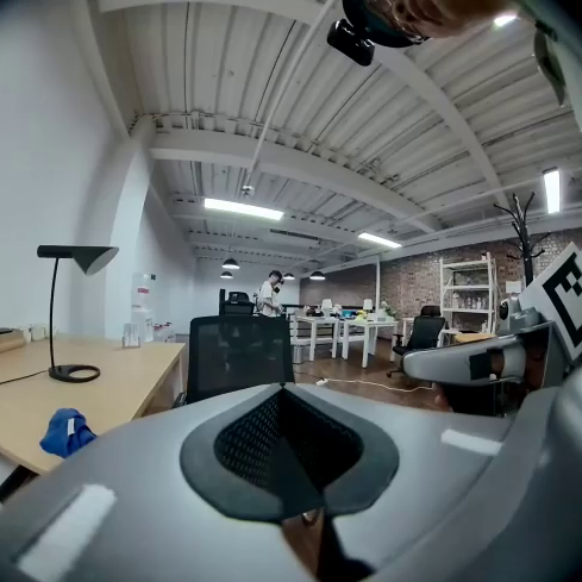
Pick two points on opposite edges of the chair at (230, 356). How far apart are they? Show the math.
Physical size: about 47.5 cm
Opposite edges: (189, 361), (290, 350)
Apparent size = sqrt((290 - 189)^2 + (361 - 350)^2) = 102 px
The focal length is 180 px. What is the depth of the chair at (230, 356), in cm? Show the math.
Distance from the camera = focal length * physical size / apparent size = 180 * 47.5 / 102 = 83.8 cm
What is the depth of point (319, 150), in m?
1.959
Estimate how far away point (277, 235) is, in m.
4.564
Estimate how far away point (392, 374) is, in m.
2.527
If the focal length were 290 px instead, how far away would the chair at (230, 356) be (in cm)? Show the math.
Distance from the camera = focal length * physical size / apparent size = 290 * 47.5 / 102 = 135.0 cm
